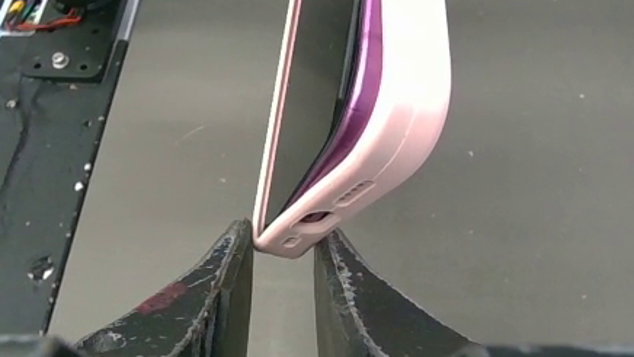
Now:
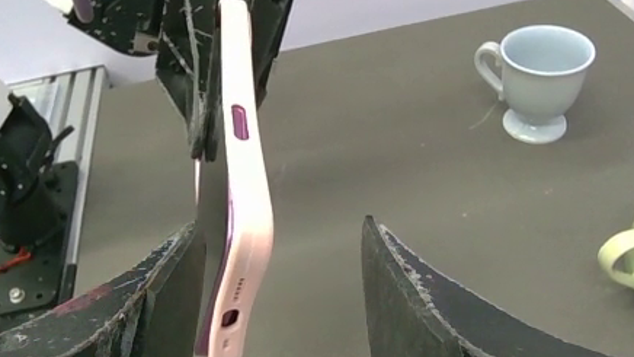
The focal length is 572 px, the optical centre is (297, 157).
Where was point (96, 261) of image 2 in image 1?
[151, 42]
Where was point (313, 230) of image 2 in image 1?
hidden
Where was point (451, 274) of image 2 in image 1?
[547, 161]
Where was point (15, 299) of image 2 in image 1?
[57, 64]
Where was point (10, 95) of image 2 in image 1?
out of view
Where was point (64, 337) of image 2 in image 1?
on the gripper
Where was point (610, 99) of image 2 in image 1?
out of view
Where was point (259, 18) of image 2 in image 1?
out of view
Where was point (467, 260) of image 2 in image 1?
[570, 149]
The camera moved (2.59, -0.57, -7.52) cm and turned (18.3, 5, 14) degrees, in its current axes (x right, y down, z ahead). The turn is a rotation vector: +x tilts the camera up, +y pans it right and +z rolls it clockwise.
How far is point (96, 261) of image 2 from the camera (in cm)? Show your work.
Same point in image 1: (151, 42)
Lens distortion: small
Corrected for the turn = (151, 42) rotated by (-18.3, -5, -14) degrees = (95, 270)
Parallax in y = 270 - 261 = 9 px, too small to triangulate
Depth ≈ 56.0 cm
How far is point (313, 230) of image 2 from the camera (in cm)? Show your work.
Same point in image 1: hidden, so can't triangulate
Depth ≈ 55.0 cm
